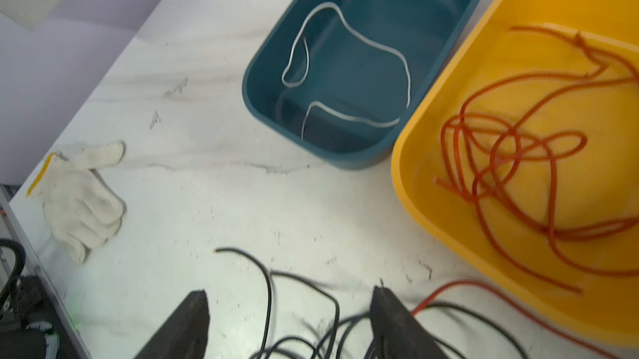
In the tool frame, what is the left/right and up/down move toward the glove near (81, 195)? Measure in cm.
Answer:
27.7 cm to the left, 13.2 cm down
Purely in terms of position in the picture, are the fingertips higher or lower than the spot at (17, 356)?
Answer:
Higher
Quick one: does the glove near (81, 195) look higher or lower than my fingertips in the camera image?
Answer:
Higher
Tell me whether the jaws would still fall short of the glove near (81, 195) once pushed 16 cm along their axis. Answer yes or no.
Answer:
Yes
